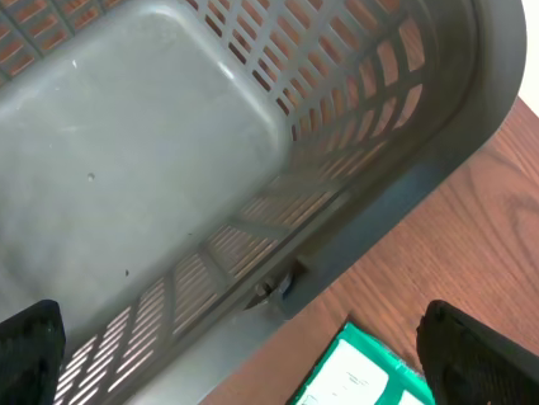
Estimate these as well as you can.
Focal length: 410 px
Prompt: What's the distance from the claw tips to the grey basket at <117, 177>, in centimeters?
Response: 33.5

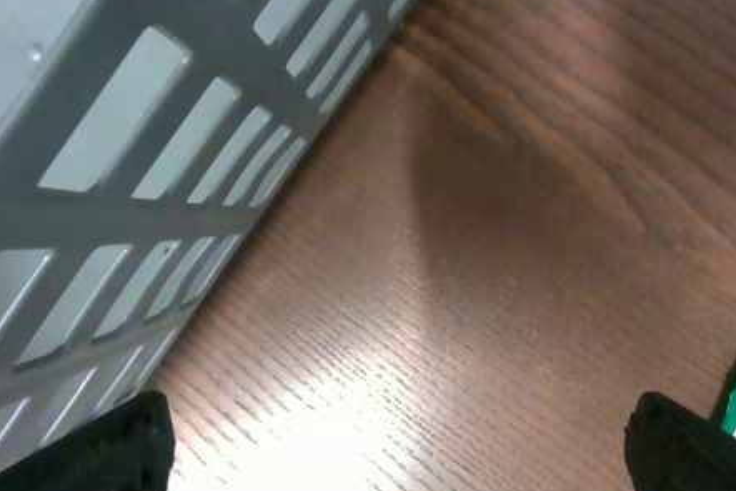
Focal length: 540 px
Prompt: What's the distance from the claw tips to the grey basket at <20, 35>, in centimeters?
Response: 23.4

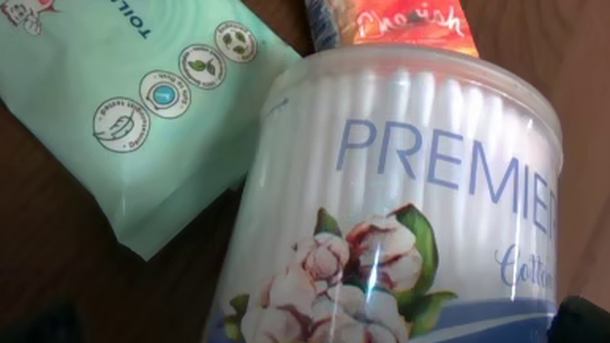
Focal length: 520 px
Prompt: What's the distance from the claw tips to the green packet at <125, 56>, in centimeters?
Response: 8.6

